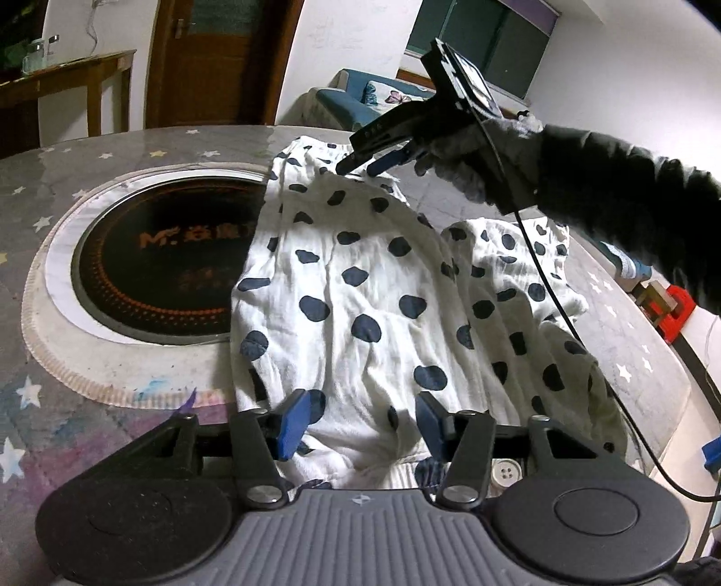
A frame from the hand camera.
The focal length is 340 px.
So how far is the spot at (330, 197) from the spot at (457, 143), in m? Tell me briefly.
0.138 m or so.
Looking at this photo, what's the depth of the spot at (347, 356), in m? Tell me briefly.
Around 0.191 m.
Tell me which of the spot at (335, 52) and the spot at (422, 37) sits nearer to the lens. Tell me briefly.
The spot at (335, 52) is closer to the camera.
What's the camera depth reading for the spot at (590, 139), in m? Tell me briefly.
Roughly 0.219 m from the viewpoint.
How far back from the lens is the spot at (548, 187), in m? Tell me briefly.
Its depth is about 0.261 m.
Is the camera closer to the spot at (330, 197) than to the spot at (457, 143)?
No
From the spot at (548, 187), how far is the spot at (422, 37), in m? Tell me briefly.
I get 3.191 m.
